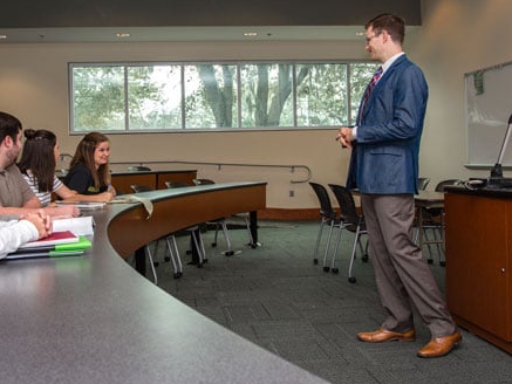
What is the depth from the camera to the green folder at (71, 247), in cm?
146.1
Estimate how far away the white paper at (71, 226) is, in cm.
184.4
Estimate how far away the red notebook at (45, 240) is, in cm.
148.3
